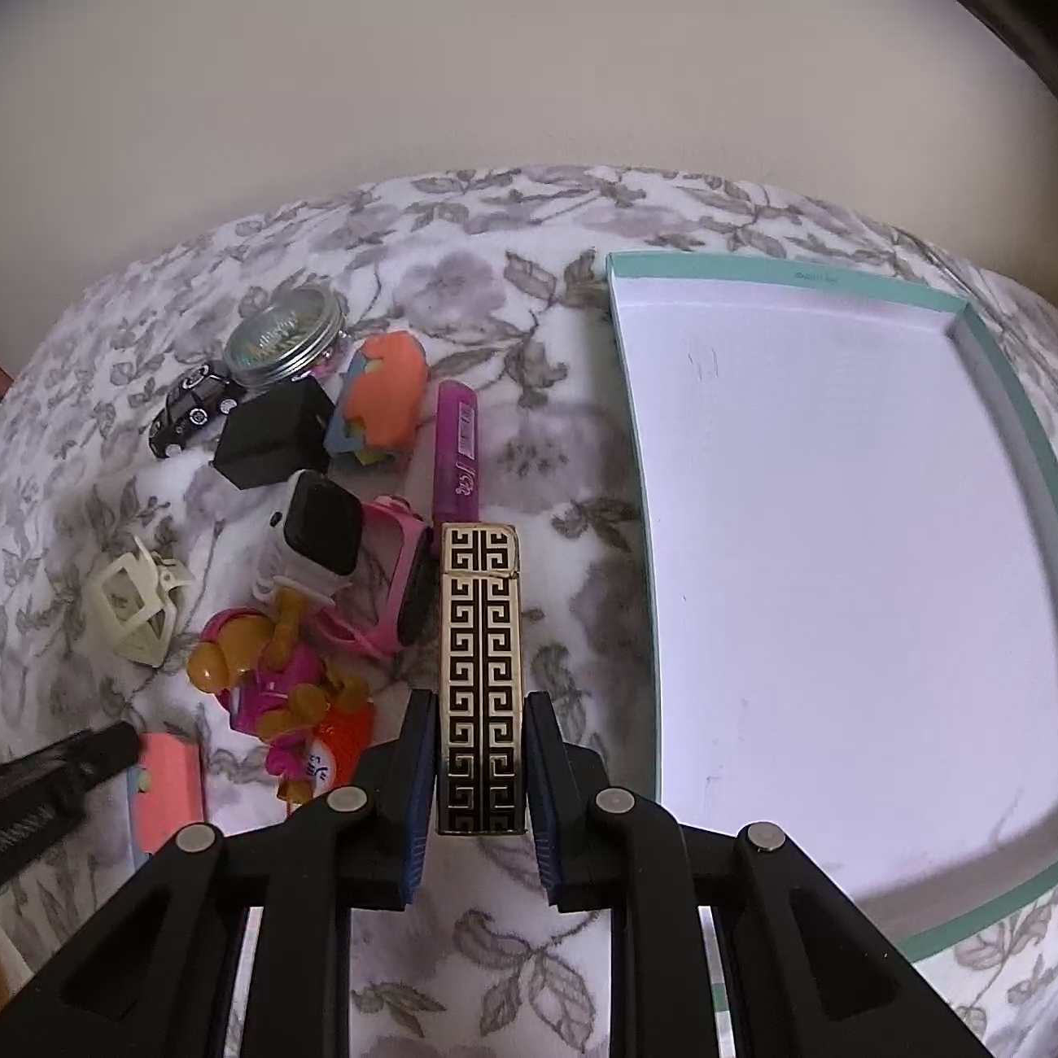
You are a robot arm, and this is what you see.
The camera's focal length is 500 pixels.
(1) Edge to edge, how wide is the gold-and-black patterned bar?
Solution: 0.019m
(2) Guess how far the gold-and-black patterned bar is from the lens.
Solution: 0.114m
